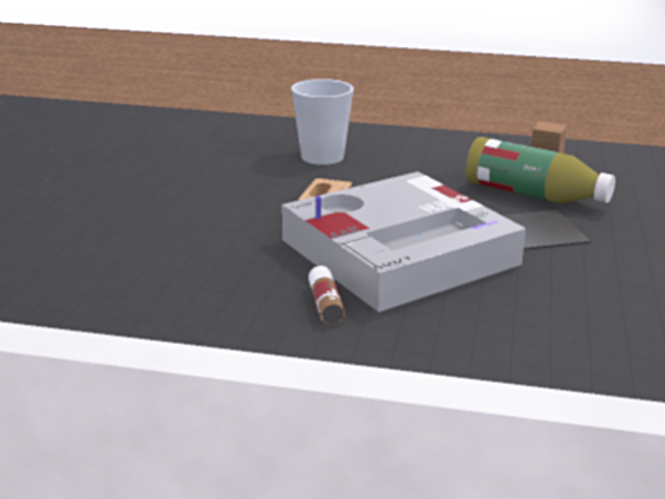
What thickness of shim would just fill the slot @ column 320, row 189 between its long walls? 0.02 m
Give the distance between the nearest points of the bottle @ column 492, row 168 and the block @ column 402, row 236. 0.08 m
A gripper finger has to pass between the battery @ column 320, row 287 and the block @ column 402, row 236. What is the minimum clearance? 0.01 m
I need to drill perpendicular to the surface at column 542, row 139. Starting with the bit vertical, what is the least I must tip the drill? 90 degrees
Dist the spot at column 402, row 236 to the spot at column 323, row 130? 0.26 m
